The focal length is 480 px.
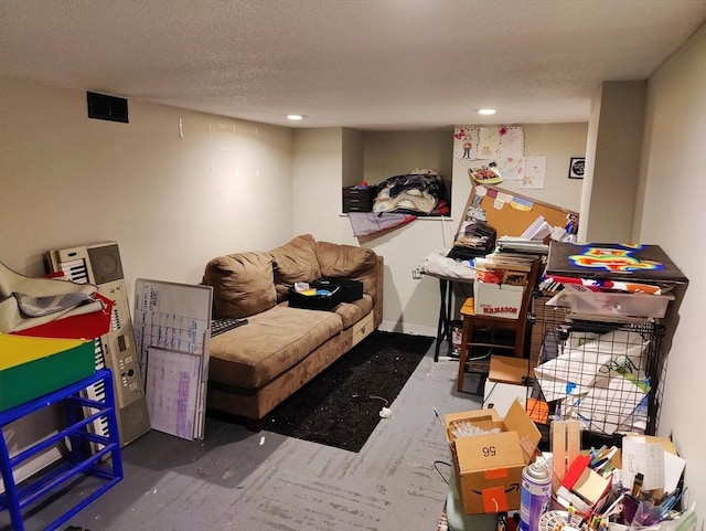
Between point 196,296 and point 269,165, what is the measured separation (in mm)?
2056

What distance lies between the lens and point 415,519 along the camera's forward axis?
2203 mm

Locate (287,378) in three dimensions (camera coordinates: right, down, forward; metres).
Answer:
(-0.43, 0.74, 3.11)

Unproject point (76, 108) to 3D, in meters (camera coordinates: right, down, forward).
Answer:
(-1.52, -0.86, 2.61)

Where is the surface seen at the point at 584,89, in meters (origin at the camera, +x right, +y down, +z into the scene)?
(1.24, -0.94, 2.56)

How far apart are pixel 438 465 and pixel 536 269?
1.34m

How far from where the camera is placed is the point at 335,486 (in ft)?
7.94

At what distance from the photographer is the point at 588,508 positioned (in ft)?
4.40

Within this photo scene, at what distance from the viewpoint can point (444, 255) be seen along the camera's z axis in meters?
4.23

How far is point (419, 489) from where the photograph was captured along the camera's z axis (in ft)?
7.92

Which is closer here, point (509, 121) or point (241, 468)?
point (241, 468)

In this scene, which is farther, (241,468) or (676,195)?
(241,468)

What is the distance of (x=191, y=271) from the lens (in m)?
3.59

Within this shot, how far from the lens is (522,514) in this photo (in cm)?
141

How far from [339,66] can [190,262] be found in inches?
82.8

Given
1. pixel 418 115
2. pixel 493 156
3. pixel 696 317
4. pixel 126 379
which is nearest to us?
pixel 696 317

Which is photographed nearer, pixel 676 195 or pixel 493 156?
pixel 676 195

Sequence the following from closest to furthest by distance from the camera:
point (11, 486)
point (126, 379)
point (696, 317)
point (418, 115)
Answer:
point (696, 317) → point (11, 486) → point (126, 379) → point (418, 115)

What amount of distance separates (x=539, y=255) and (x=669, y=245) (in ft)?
4.40

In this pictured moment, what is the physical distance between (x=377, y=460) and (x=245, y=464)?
0.73 meters

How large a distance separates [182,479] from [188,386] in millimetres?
531

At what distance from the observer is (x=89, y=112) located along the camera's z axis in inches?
105

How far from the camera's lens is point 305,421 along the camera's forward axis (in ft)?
10.0
